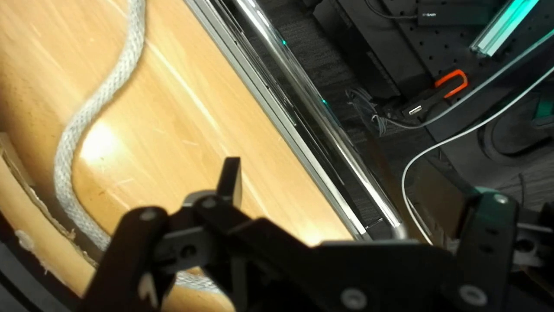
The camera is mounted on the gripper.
**Question:** Distance of the surface at (43,68) from the lens? Give it in centimetres.
**Answer:** 36.9 centimetres.

**Question:** Which is the closer of the two, the surface at (363,248) or the surface at (524,142)?
**Answer:** The surface at (363,248).

**Question:** I'm checking: the surface at (462,148) further than 100 centimetres from the camera? Yes or no?
**Answer:** No.

